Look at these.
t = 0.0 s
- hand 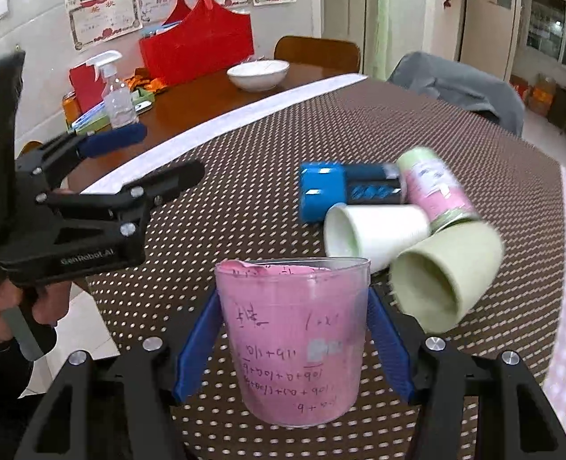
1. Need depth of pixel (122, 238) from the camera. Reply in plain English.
The distance between the lens and pixel (122, 238) is 0.10 metres.
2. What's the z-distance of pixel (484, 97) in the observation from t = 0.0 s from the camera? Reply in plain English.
Relative to the camera, pixel (484, 97) in the observation from t = 0.0 s sits at a depth of 0.63 metres.
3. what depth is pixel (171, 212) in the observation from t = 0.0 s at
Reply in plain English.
The depth of pixel (171, 212) in the observation from t = 0.0 s is 0.34 metres.
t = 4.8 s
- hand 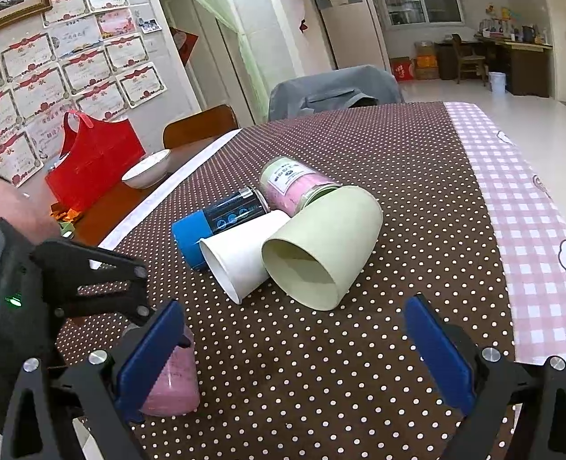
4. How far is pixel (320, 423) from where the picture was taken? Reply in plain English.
From the viewpoint of this photo, pixel (320, 423) is 0.15 metres away.
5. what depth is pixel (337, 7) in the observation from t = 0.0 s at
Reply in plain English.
Pixel (337, 7) in the observation from t = 0.0 s has a depth from the camera of 1.72 metres.
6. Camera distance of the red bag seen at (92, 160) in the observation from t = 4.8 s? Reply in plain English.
From the lens, the red bag seen at (92, 160) in the observation from t = 4.8 s is about 0.81 metres away.
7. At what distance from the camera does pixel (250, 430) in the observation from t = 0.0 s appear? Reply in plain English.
Measured from the camera, pixel (250, 430) in the observation from t = 0.0 s is 0.17 metres away.
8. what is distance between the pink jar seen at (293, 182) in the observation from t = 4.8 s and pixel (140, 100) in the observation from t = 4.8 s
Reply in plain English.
The real-world distance between the pink jar seen at (293, 182) in the observation from t = 4.8 s and pixel (140, 100) in the observation from t = 4.8 s is approximately 1.32 metres.
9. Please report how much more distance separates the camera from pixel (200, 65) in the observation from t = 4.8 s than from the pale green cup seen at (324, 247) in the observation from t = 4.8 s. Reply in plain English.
Depth-wise, pixel (200, 65) in the observation from t = 4.8 s exceeds the pale green cup seen at (324, 247) in the observation from t = 4.8 s by 1.87 metres.
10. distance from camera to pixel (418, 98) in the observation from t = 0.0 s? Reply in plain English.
Pixel (418, 98) in the observation from t = 0.0 s has a depth from the camera of 0.58 metres.
